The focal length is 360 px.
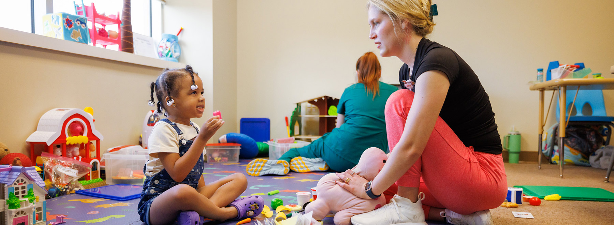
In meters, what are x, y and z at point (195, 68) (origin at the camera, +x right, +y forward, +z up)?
(-1.10, 3.50, 0.43)

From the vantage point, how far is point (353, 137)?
235 centimetres

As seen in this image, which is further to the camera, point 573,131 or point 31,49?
point 573,131

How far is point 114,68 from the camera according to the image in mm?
2697

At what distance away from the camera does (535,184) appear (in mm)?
2100

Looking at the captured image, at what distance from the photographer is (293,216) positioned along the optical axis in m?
1.18

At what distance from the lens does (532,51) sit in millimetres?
3246

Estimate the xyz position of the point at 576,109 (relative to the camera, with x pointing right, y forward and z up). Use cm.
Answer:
(241, 319, 2)

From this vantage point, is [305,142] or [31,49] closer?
[31,49]

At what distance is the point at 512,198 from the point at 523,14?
2.39m

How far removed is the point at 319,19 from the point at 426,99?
2918 millimetres

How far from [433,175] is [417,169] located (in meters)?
0.05

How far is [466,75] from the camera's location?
108 cm

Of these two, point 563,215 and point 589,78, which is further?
point 589,78

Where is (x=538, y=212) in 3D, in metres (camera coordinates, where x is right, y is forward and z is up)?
(0.94, 1.44, -0.40)

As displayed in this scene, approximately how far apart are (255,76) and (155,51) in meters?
1.03

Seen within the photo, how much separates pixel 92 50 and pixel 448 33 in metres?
3.01

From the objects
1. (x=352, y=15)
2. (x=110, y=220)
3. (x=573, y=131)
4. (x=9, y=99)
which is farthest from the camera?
(x=352, y=15)

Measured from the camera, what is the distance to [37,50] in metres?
2.11

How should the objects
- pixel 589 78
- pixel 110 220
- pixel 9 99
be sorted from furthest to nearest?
pixel 589 78
pixel 9 99
pixel 110 220

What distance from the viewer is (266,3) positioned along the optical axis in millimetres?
3904

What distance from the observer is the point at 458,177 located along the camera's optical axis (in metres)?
1.06

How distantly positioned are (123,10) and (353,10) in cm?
211
